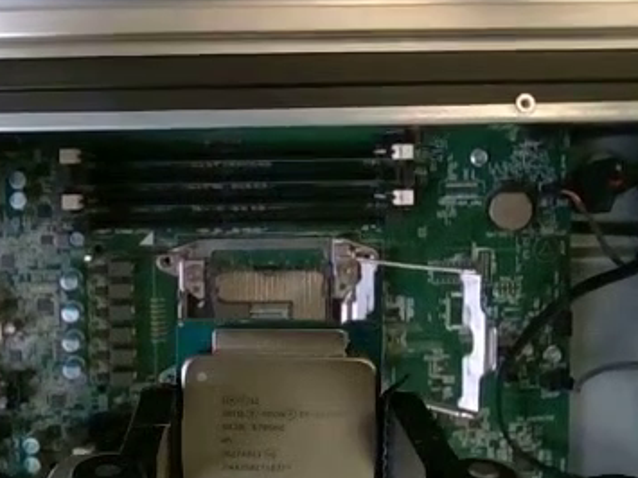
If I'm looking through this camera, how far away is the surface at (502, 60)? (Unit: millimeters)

It's 182 millimeters away.

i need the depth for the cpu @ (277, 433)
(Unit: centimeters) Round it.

About 14 centimeters from the camera.

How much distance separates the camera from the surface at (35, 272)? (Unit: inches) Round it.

The surface at (35, 272) sits about 13 inches away.

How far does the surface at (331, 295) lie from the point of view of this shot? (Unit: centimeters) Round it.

That's 33 centimeters.

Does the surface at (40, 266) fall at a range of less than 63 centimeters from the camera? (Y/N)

Y

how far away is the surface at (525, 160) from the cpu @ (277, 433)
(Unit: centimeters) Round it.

It comes to 24 centimeters.

